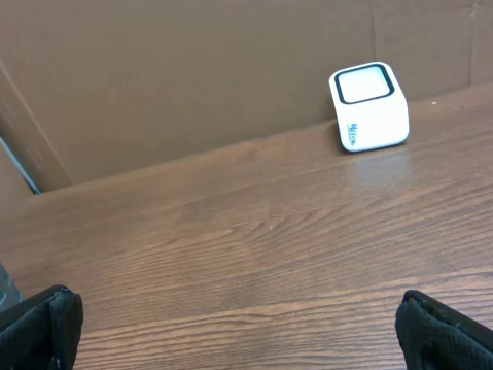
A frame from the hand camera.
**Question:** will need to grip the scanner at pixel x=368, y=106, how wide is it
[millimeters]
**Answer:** roughly 91mm

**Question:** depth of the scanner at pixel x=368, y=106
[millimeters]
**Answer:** roughly 445mm

